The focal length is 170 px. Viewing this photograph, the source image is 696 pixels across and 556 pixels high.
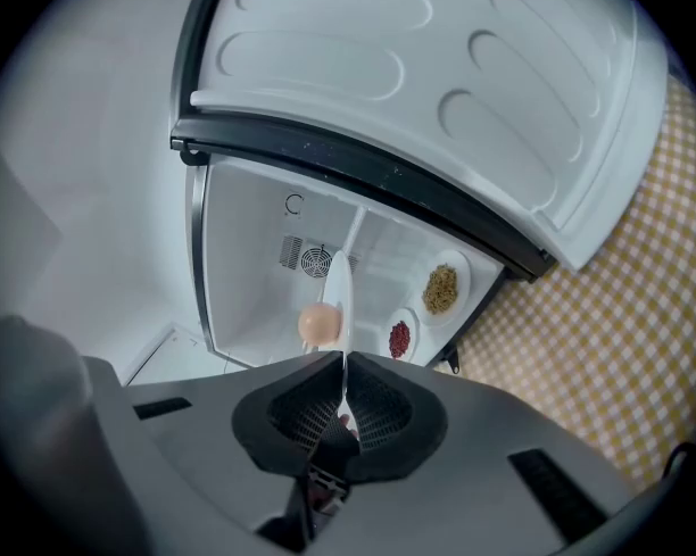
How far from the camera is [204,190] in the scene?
6.41 inches

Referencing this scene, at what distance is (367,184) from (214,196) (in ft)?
0.652

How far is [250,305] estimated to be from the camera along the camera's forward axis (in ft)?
1.332

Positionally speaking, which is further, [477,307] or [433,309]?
[433,309]

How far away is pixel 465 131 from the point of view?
86 mm

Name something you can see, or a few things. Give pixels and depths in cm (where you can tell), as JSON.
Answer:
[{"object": "egg", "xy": [319, 323], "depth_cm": 15.2}, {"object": "plate", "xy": [337, 281]}]

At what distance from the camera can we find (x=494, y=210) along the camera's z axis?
0.117m

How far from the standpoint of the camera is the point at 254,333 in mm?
384

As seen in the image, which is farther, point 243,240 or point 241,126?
point 243,240

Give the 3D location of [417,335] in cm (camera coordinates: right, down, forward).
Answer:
(14.7, 12.3, 34.1)

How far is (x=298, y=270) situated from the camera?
44.7 centimetres

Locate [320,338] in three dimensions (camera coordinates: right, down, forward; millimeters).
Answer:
(-25, 56, 153)

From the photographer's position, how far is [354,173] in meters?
0.116

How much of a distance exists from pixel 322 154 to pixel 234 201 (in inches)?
7.39

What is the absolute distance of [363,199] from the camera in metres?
0.176

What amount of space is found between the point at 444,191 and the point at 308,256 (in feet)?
1.145

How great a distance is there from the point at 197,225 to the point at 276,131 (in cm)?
18.0

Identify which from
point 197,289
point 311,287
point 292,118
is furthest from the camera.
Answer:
point 311,287
